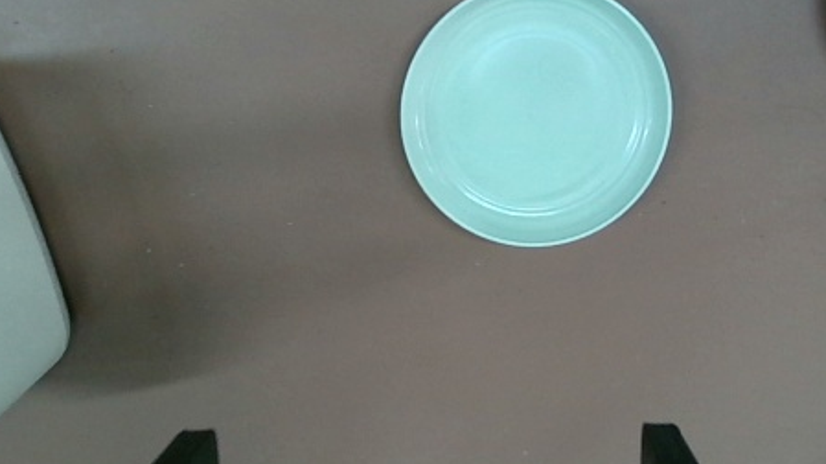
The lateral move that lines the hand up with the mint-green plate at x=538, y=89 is 53 millimetres right.
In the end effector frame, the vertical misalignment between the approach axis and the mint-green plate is 91 millimetres up.
